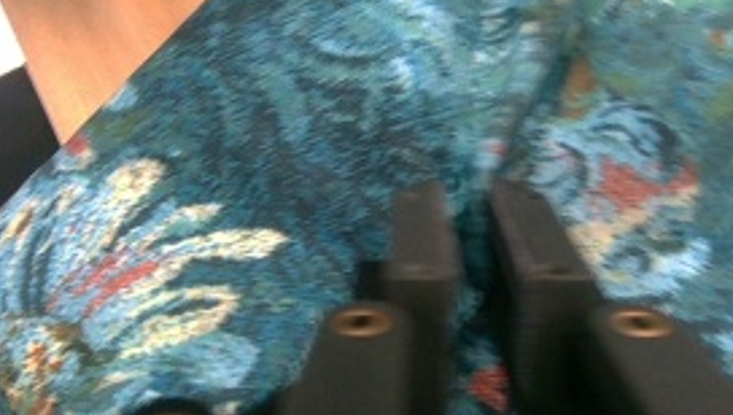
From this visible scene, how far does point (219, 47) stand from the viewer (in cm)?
11.7

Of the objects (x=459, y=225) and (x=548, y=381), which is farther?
(x=459, y=225)

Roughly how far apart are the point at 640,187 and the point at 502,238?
0.042m

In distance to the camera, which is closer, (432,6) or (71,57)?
(432,6)

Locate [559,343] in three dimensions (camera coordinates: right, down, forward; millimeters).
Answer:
(24, 17, 71)

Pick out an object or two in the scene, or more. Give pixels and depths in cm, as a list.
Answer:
- shirt [677,76]: 11.3 cm

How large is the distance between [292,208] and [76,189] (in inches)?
1.59

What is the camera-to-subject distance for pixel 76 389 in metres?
0.094

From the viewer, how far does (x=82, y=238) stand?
116mm

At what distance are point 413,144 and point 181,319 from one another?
0.047 m

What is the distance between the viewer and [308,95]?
0.348 feet

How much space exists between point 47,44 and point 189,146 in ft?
0.277

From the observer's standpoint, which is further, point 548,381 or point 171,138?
point 171,138

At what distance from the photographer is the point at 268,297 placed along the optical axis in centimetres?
9.4

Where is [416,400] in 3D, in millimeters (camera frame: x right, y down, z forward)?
(6, 24, 74)

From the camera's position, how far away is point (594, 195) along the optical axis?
10.2 cm

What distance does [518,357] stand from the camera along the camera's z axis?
0.073 m

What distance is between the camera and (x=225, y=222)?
100mm
